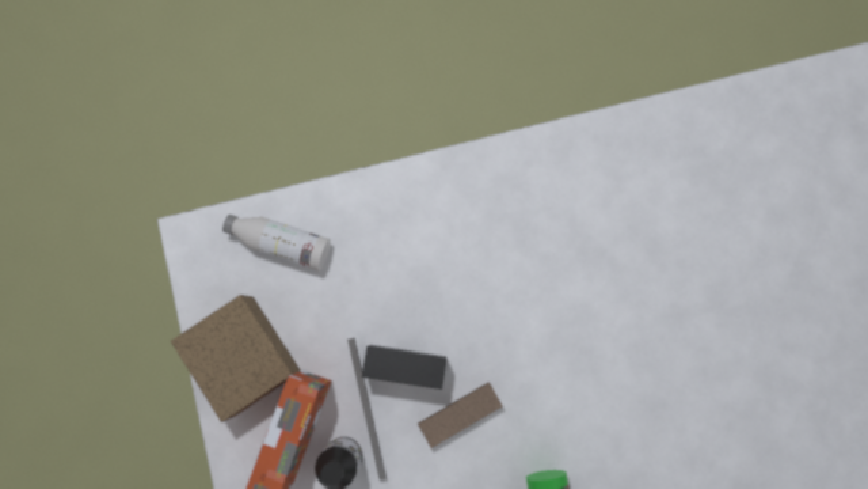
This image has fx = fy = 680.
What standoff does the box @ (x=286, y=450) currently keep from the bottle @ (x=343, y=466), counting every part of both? 0.028 m
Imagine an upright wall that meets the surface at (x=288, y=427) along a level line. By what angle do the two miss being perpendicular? 0°
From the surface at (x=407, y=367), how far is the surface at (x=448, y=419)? 0.112 m
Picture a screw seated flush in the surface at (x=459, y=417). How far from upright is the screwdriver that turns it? 0°
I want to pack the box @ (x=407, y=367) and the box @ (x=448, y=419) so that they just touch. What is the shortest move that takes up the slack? 0.030 m
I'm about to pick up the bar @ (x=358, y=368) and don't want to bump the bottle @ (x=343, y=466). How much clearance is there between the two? 0.016 m
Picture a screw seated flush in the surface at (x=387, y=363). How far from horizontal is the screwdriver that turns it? 90°
